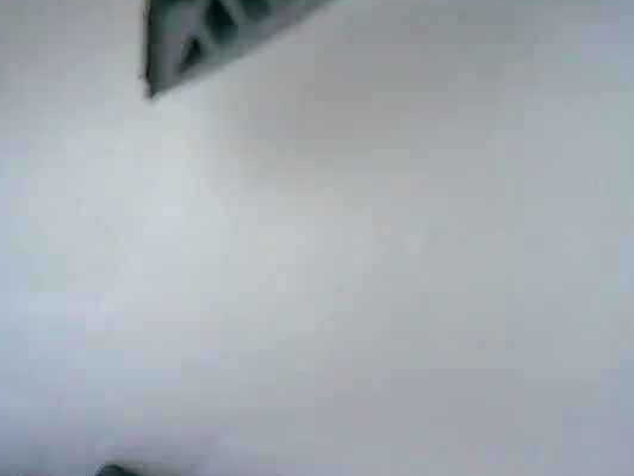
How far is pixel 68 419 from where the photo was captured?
16.0 cm

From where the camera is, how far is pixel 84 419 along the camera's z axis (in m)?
0.16

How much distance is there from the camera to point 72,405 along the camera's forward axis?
16.2 centimetres

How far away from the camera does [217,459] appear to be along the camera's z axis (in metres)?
0.16

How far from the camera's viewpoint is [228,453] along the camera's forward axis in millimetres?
156

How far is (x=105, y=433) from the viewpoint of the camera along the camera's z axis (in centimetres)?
15.8

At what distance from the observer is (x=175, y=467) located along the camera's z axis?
154 millimetres

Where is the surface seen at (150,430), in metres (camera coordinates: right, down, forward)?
(-0.049, 0.057, 0.159)

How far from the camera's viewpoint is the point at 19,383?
0.17 m

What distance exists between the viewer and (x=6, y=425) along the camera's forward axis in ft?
0.52
